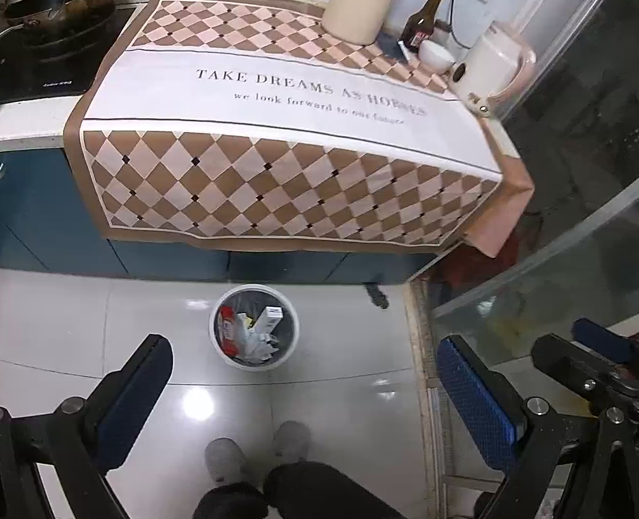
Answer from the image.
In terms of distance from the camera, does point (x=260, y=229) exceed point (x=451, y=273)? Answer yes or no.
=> no
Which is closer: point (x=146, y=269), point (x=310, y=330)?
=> point (x=146, y=269)
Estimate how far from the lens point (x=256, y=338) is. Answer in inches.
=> 36.5 in
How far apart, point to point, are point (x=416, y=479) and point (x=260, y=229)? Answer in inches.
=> 44.2 in
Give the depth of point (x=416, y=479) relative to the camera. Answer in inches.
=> 39.8 in
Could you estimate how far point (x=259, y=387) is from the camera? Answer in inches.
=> 39.6 in
